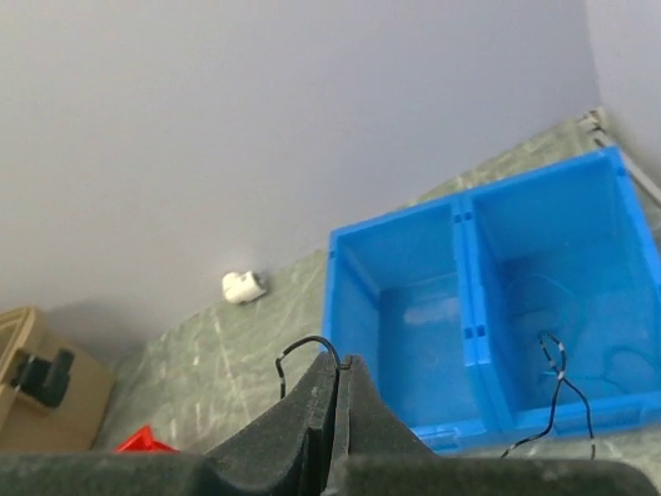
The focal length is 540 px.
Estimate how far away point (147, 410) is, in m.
0.75
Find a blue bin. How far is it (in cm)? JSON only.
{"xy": [515, 262], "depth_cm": 61.8}
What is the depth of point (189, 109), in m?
0.61
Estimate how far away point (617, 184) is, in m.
0.49
